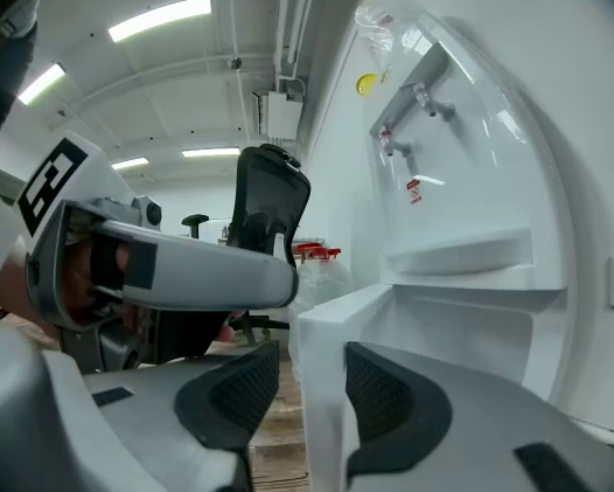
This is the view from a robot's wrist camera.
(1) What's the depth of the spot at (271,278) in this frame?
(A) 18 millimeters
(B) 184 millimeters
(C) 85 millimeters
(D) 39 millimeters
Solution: C
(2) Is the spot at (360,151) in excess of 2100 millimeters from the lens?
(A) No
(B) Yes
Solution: A
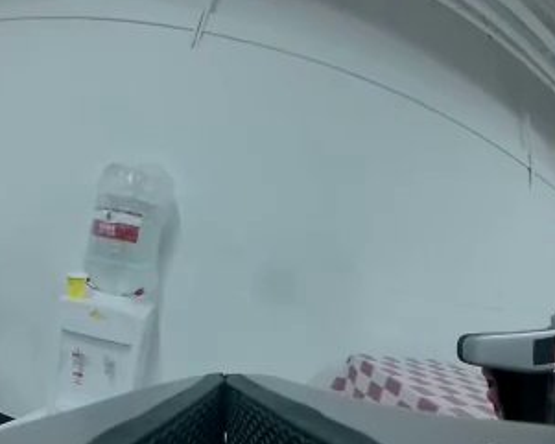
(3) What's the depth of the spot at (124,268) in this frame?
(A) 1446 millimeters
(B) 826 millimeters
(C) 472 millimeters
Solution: B
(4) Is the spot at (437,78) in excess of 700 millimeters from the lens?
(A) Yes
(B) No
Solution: A
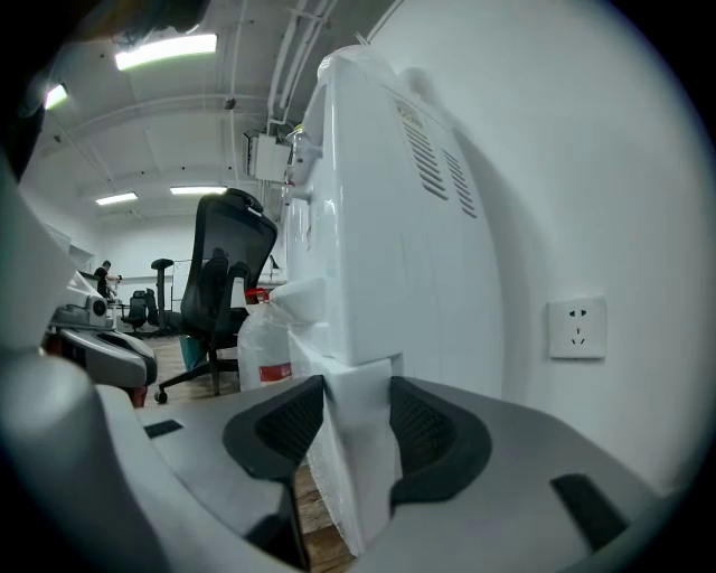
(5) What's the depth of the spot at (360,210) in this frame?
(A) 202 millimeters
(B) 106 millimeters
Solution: B
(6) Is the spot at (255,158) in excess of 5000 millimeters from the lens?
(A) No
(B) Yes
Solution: A
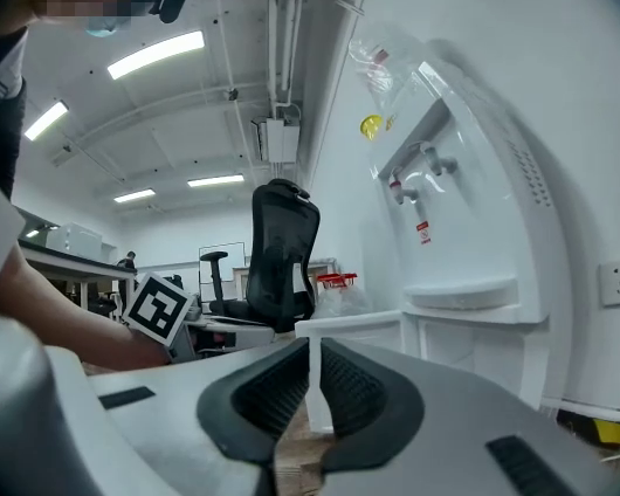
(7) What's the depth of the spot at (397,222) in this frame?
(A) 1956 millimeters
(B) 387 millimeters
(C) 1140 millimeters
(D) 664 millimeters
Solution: B
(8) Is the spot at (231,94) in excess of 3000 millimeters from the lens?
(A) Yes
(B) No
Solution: B
